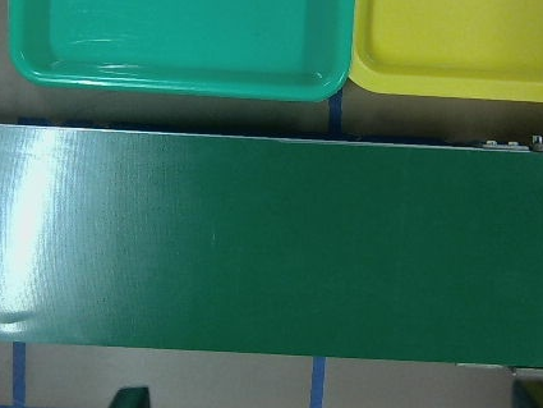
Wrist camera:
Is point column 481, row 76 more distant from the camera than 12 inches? Yes.
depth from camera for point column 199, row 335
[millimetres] Its depth is about 421 millimetres.
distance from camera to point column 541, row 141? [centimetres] Approximately 39.8 centimetres.
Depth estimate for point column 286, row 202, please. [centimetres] Roughly 40.6 centimetres from the viewpoint.
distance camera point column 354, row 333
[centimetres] That's 41.7 centimetres.
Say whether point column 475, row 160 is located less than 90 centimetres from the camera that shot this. Yes.
